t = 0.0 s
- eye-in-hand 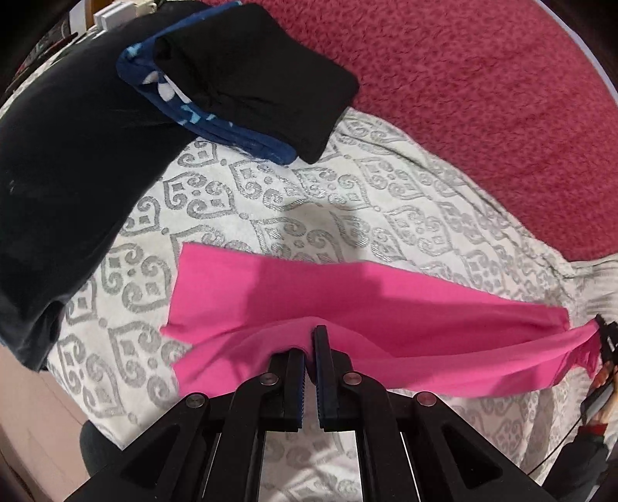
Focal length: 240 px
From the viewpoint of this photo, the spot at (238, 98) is 23.2 centimeters away.
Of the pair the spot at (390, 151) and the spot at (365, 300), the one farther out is the spot at (390, 151).
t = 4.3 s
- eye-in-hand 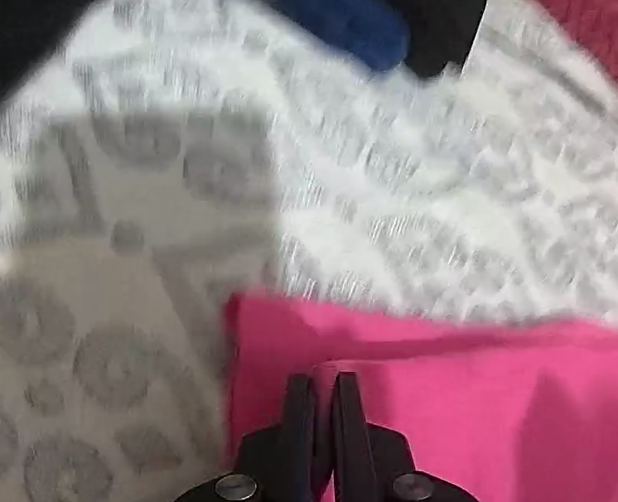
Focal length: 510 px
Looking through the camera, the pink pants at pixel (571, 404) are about 20.0 centimeters away.
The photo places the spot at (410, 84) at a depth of 29.4 centimeters.
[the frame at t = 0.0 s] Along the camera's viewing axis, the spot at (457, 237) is 31.3 centimeters out.
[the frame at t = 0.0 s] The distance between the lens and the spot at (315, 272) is 23.7 centimeters.
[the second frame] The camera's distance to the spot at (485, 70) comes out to 32.1 centimeters.
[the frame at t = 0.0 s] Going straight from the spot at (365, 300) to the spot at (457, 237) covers 20.6 centimeters.
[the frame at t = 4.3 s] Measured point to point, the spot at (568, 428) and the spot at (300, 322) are 13.3 centimeters apart.
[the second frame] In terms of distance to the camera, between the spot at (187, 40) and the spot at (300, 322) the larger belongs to the spot at (187, 40).
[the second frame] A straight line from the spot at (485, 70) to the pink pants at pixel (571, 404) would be 22.8 centimeters long.
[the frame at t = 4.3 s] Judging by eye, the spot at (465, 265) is 23.9 centimeters from the camera.
